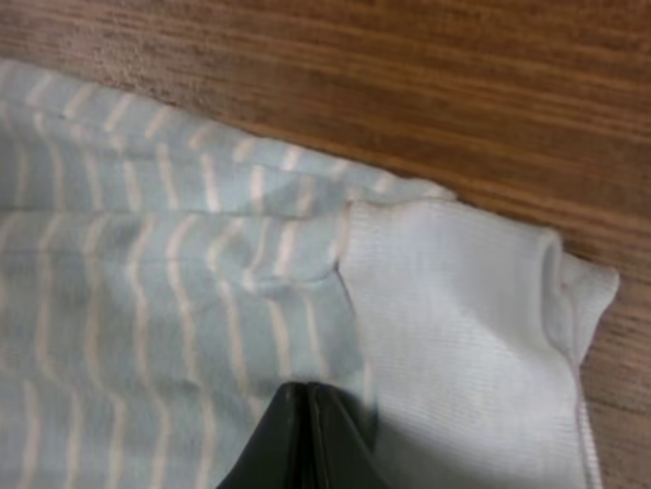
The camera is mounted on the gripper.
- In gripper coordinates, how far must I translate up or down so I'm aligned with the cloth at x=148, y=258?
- up by 0.028 m
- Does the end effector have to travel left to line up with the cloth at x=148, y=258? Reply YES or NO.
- YES
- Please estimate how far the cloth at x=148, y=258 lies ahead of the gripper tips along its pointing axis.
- 0.014 m
